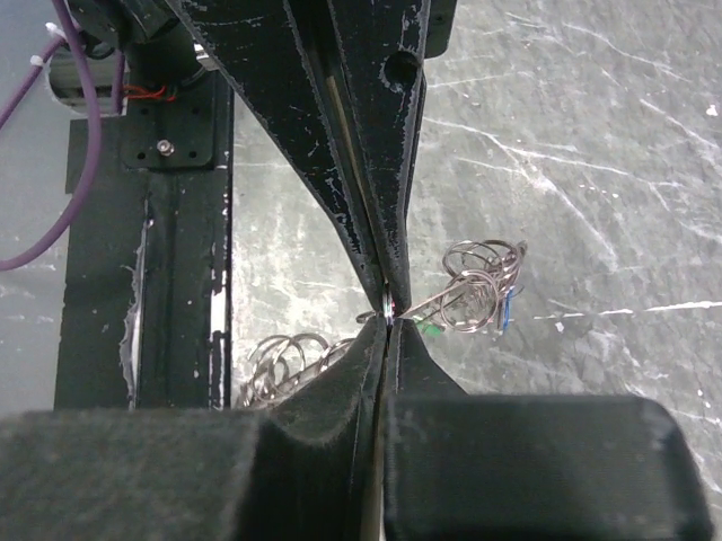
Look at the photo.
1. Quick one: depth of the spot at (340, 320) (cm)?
38.1 cm
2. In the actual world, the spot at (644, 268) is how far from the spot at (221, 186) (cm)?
35.5 cm
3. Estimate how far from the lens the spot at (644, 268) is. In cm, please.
38.4 cm
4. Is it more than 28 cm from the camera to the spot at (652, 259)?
yes
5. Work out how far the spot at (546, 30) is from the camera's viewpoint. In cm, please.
44.3 cm
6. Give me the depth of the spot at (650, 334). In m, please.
0.371 m
